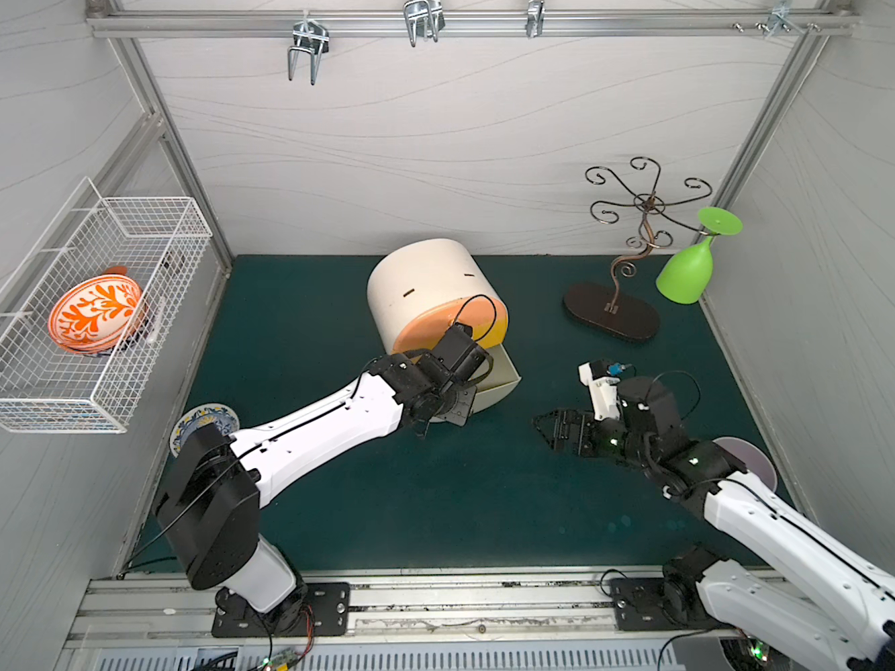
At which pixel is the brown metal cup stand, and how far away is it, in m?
(614, 311), 1.114 m
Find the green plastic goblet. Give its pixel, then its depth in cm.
(685, 279), 88.8 cm
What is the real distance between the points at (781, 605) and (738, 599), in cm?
4.5
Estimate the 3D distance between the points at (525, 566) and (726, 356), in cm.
64.3
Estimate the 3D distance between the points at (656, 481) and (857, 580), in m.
0.205
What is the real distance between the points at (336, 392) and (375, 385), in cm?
4.6
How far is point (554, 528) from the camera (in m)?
0.831
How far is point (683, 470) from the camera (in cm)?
58.1
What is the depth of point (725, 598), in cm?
60.6
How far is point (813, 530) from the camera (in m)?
0.498
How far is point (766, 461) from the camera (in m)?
0.840
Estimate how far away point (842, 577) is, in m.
0.457
